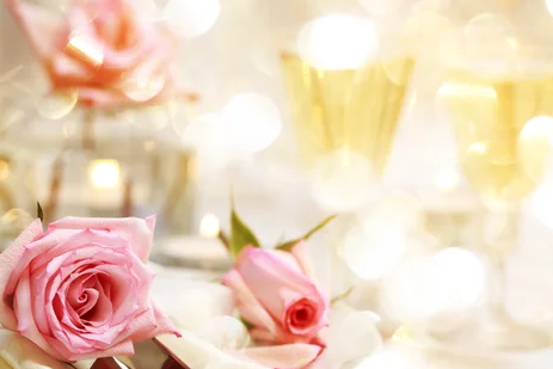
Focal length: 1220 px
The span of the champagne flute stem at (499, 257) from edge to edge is one centimetre.
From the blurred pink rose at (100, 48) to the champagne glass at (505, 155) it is twenty-two centimetres.
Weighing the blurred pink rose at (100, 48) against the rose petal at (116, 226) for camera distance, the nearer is the rose petal.
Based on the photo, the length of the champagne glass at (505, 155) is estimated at sixteen centimetres.
